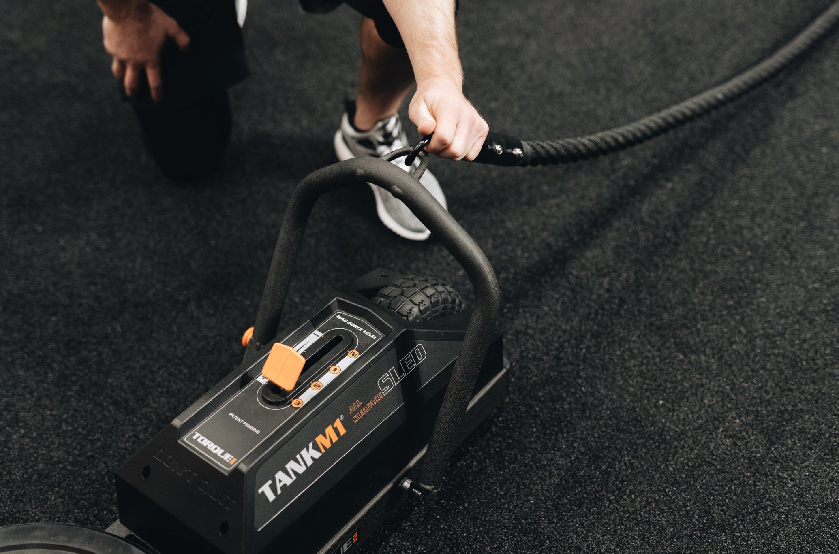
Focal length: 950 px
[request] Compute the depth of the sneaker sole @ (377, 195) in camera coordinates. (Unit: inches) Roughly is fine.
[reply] It's about 67 in away.
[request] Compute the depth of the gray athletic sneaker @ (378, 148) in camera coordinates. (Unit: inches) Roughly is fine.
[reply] It's about 67 in away.
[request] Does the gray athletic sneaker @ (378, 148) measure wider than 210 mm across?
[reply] No.
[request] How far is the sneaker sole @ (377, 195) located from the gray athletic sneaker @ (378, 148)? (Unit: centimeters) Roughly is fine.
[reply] Straight line: 9 cm.
